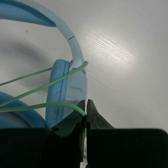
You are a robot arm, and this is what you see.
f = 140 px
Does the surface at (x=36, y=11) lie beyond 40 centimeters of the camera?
no
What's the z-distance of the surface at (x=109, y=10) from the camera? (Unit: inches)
13.7 inches
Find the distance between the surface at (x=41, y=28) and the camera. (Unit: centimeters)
32.9 centimeters
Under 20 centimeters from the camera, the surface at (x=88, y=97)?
no
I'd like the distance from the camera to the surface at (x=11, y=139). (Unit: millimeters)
33 millimeters
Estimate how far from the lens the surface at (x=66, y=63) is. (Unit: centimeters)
17.3 centimeters
